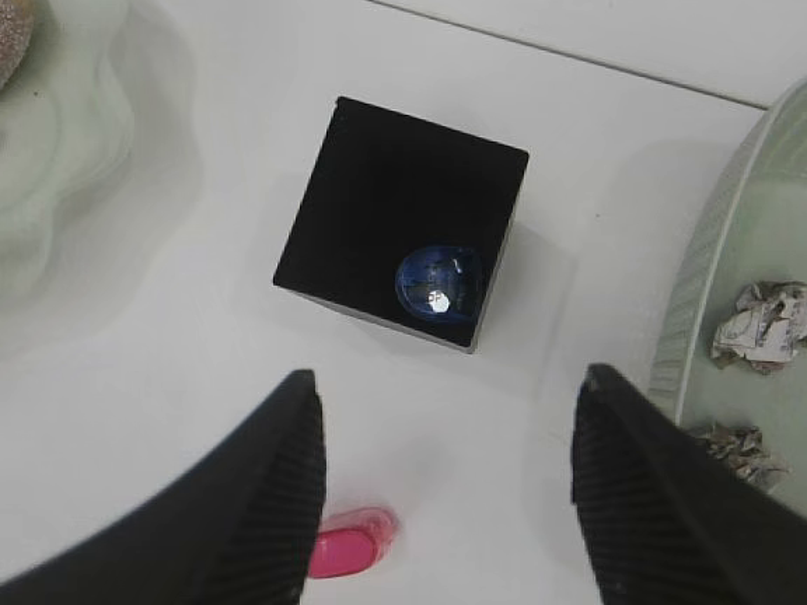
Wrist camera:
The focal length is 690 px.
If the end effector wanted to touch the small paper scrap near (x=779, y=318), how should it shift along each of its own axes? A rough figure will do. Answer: Right 6 inches, down 3 inches and forward 6 inches
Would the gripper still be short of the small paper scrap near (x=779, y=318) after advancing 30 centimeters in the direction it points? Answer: No
